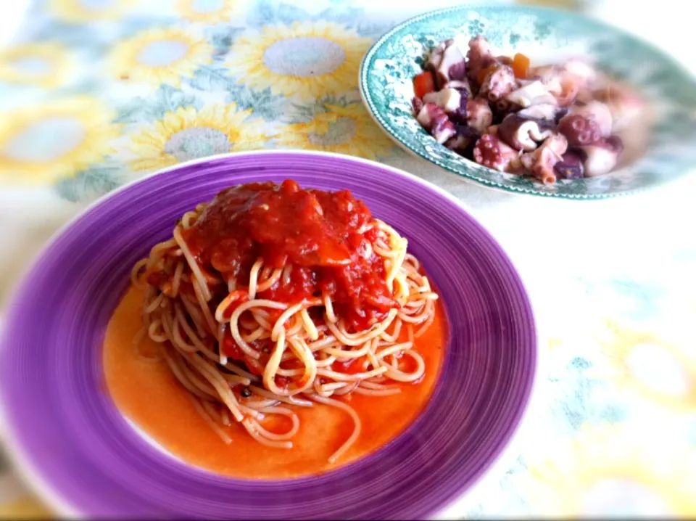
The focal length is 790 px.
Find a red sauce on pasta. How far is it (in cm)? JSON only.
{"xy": [299, 245], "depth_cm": 36.4}
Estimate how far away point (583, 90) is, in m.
0.538
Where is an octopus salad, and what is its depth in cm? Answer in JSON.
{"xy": [524, 112], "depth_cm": 51.1}
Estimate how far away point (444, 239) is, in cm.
42.1
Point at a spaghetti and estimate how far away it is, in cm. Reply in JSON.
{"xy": [283, 306], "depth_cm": 37.7}
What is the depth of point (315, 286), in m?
0.383
